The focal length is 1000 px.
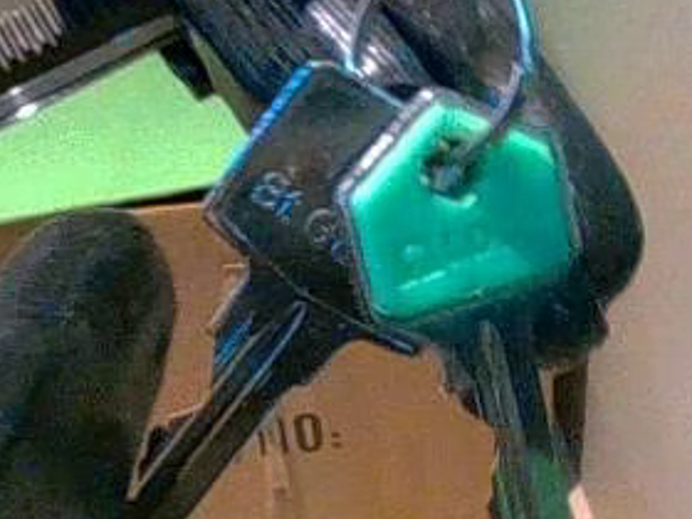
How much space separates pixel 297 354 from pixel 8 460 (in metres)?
0.047

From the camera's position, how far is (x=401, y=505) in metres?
0.938

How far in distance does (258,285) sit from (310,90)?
0.88 inches

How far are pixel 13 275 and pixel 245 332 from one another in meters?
0.031

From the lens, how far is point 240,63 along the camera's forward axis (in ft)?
0.423

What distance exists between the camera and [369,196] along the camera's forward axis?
9.3cm

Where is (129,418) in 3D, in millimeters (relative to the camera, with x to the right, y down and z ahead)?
(-20, 14, 92)

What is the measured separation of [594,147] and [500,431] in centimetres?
3.4

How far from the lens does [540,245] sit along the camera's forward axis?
9.3 centimetres

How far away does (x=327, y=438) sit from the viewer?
0.897 metres

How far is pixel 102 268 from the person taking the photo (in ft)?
0.293

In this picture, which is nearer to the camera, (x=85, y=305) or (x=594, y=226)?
(x=85, y=305)

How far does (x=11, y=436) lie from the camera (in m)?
0.069

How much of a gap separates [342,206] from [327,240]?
0.010 meters

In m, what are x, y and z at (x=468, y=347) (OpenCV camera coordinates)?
(0.012, 0.008, 0.095)

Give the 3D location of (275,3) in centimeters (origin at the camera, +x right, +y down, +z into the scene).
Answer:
(-0.9, -3.1, 12.0)

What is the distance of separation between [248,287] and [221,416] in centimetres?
1.6

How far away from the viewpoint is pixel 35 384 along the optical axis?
7.4 centimetres

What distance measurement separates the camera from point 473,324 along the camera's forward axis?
0.308ft
